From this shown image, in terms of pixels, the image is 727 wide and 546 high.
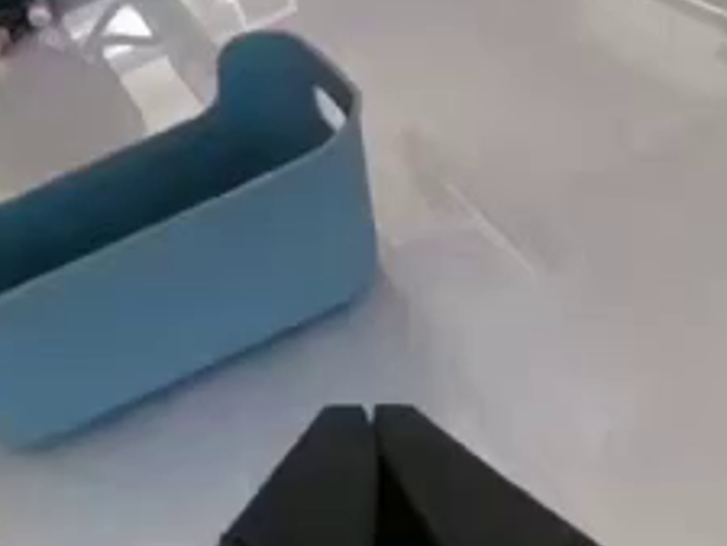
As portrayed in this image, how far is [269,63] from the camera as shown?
1.176 ft

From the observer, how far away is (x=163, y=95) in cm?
48.2

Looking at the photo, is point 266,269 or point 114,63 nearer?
point 266,269

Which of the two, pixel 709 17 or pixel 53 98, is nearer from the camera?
pixel 709 17

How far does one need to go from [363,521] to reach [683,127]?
0.30m

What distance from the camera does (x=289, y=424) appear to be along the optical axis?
289 millimetres

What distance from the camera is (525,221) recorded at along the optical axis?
334mm

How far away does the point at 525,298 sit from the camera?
30.5cm

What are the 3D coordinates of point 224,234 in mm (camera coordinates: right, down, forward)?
(-38, -10, 281)

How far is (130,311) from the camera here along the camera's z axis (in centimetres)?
28.4

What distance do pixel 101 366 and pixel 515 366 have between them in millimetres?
114

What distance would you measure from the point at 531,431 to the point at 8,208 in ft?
0.66

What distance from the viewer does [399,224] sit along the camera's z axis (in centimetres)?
35.1

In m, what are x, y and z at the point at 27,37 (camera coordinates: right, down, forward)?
(-0.200, -0.140, 0.610)

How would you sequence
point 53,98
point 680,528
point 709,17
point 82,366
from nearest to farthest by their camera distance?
point 680,528, point 82,366, point 709,17, point 53,98

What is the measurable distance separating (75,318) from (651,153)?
18.8 cm

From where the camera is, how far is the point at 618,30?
413 millimetres

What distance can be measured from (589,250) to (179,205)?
0.491 ft

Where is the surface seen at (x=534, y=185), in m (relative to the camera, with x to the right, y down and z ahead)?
(0.054, -0.028, 0.347)

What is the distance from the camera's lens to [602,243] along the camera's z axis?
31.6cm

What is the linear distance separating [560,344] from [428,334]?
38mm

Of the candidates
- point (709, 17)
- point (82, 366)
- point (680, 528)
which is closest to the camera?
point (680, 528)
